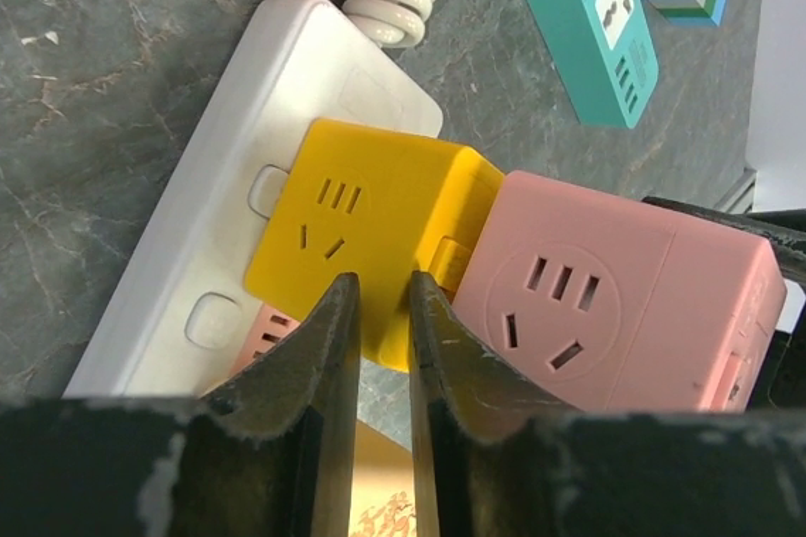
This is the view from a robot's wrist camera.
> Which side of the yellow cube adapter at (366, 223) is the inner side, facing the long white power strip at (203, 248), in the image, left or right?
left
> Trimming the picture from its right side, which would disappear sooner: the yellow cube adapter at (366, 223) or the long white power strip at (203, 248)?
the yellow cube adapter
